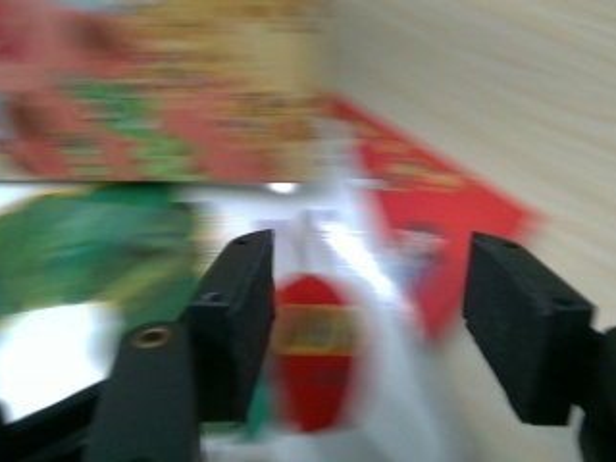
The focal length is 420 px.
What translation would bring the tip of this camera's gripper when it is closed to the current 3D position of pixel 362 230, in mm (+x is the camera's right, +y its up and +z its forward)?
(3, 9, 21)

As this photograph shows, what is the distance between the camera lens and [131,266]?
0.125m

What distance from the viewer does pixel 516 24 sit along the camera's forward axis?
21.9cm

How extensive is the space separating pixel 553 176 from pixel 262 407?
0.144m

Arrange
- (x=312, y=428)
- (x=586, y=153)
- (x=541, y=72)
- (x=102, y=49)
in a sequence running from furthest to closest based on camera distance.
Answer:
1. (x=541, y=72)
2. (x=586, y=153)
3. (x=102, y=49)
4. (x=312, y=428)

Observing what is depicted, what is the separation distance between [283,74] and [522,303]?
0.087 m

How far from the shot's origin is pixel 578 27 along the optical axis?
0.700 feet

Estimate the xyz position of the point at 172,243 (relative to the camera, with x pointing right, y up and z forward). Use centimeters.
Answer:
(-4.1, -0.4, 12.9)

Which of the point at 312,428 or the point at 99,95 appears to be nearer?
the point at 312,428

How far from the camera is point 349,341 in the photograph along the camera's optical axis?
0.111 meters

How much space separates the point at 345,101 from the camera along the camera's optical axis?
0.638ft

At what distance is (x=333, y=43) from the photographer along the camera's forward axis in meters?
0.221

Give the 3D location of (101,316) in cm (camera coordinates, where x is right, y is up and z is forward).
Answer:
(-5.7, -2.4, 11.7)

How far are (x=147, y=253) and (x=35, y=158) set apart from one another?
5.3 cm

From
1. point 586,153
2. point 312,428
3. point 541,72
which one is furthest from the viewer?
point 541,72

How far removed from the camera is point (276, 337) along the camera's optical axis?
0.322ft

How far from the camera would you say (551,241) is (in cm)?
14.8

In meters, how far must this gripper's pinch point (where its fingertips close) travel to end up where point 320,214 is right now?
0.029

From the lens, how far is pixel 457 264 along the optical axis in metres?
0.132

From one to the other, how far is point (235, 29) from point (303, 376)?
0.092 m

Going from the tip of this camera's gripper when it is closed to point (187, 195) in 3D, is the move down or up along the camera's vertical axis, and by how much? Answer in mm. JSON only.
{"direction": "up", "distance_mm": 20}

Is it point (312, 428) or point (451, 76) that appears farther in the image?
point (451, 76)

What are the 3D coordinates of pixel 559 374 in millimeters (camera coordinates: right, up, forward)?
(42, -24, 67)

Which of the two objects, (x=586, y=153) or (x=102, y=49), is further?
(x=586, y=153)

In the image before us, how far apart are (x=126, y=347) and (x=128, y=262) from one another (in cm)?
6.9

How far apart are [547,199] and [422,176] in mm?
52

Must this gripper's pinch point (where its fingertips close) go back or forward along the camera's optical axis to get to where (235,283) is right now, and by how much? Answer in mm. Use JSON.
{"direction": "back", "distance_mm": 40}
